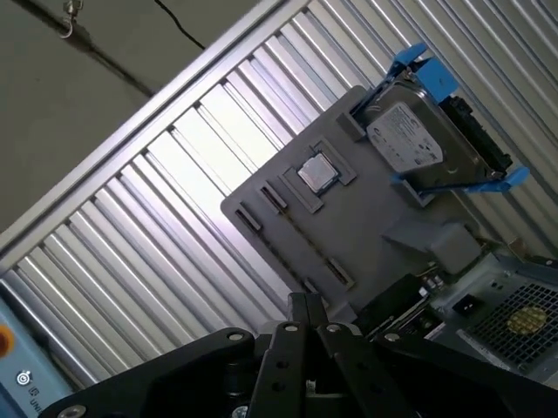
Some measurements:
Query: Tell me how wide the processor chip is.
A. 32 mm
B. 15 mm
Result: A
